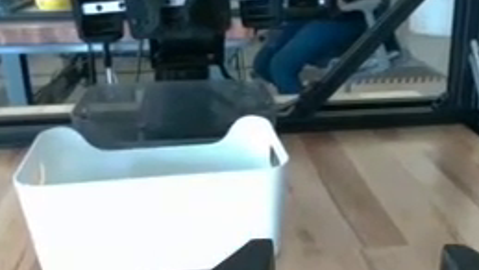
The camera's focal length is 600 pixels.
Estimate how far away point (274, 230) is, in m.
0.459
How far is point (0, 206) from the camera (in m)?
0.558
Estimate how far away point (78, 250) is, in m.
0.431
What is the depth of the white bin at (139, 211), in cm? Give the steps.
Physical size ≈ 18.1 cm
Opposite edges: (22, 208), (283, 193)
Apparent size = √((283 − 22)² + (208 − 193)²) = 261 px
Distance from the camera = focal length × physical size ÷ apparent size = 600 × 18.1 ÷ 261 = 41.6 cm
